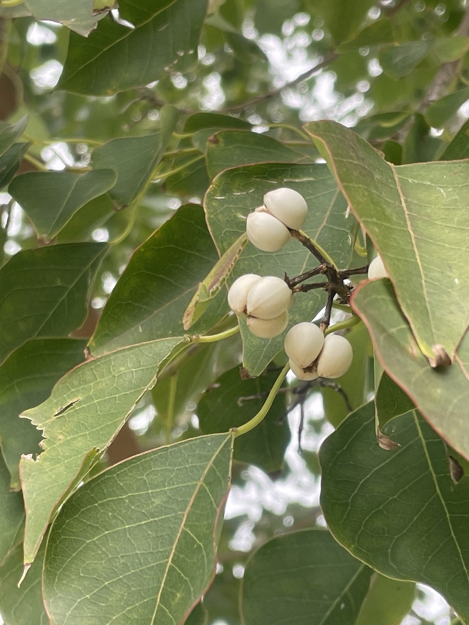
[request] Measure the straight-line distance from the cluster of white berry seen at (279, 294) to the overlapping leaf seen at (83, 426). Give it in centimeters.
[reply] 4.2
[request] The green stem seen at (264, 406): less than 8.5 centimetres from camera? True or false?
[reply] False
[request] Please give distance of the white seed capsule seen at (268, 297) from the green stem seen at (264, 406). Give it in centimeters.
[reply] 2.9
